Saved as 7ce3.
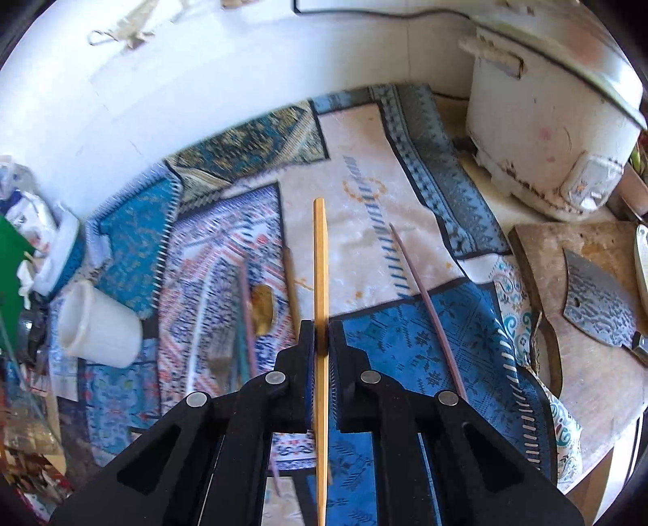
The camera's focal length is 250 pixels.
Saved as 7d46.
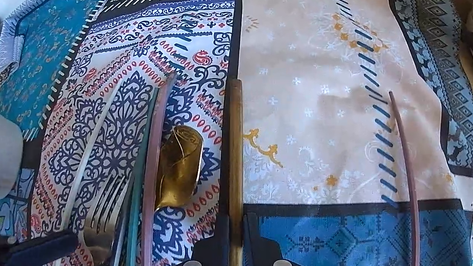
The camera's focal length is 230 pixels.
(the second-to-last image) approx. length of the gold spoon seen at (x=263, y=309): 2 inches
